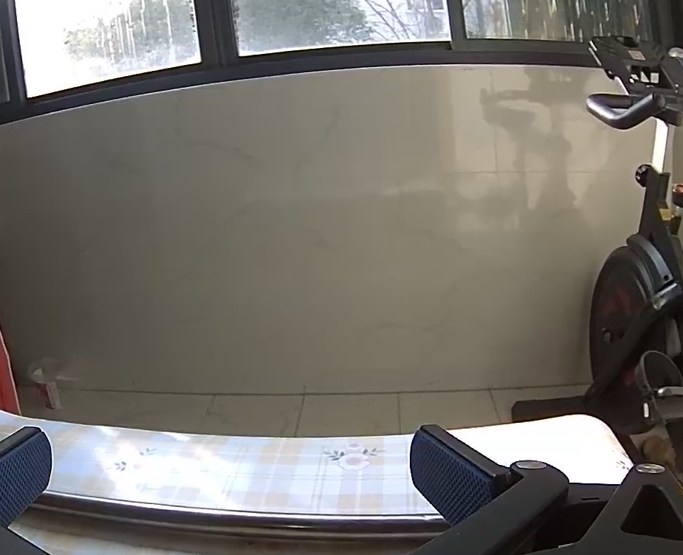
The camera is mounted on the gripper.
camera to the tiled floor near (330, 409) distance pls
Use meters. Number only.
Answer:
1.69
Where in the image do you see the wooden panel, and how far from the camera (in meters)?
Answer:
not in the image
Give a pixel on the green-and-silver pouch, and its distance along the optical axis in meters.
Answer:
no green-and-silver pouch in view
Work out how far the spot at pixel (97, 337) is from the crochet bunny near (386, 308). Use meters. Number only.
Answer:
not in frame
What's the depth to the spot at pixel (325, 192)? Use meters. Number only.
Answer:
1.56
